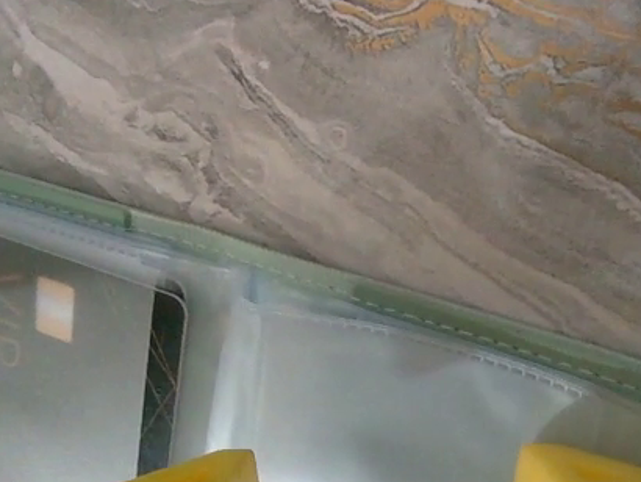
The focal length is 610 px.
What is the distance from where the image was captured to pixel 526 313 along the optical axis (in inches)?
3.53

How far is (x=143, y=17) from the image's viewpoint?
0.356ft

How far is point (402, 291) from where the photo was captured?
3.84 inches

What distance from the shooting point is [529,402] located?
0.092m

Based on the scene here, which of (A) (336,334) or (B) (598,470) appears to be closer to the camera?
(B) (598,470)

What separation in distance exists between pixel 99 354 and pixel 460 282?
2.59 inches

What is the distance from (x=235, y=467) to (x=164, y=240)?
45 millimetres

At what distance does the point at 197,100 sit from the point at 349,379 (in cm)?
5.4

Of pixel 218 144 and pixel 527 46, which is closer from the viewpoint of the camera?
pixel 527 46

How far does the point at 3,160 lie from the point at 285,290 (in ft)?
0.215

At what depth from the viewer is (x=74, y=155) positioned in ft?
0.395

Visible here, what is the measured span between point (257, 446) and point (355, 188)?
0.051 metres

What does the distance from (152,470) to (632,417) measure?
0.273ft

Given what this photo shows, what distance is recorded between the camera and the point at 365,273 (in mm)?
100

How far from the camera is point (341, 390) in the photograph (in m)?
0.105

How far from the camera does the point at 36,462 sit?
0.414ft

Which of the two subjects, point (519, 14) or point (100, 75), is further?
point (100, 75)

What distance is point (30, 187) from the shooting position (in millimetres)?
124

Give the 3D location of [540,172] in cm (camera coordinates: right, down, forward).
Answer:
(3.2, -1.0, 8.5)

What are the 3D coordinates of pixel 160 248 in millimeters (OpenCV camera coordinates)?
(-28, 1, 111)

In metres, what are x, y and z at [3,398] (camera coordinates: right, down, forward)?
(-0.062, 0.031, 0.126)
